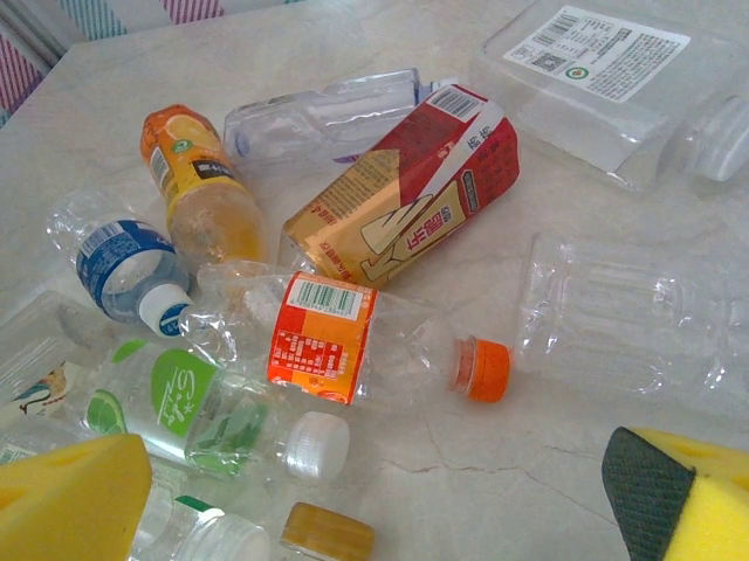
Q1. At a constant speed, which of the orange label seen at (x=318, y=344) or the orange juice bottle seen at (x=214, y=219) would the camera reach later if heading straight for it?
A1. the orange juice bottle

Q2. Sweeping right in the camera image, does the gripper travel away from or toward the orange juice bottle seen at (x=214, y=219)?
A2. away from

